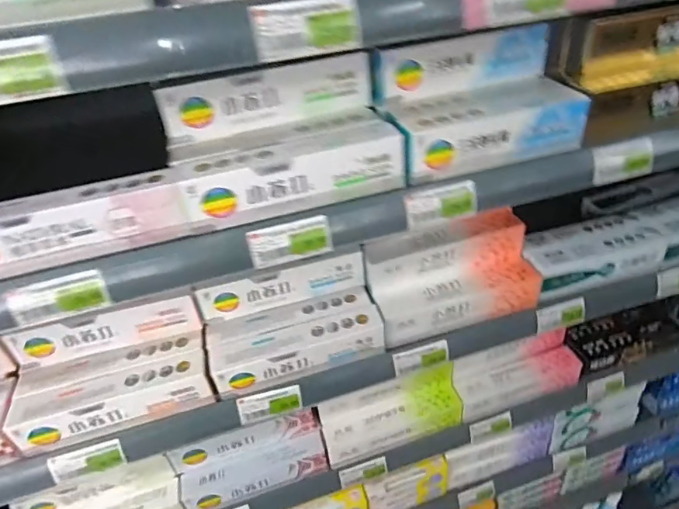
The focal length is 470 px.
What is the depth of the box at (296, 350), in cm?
61.5
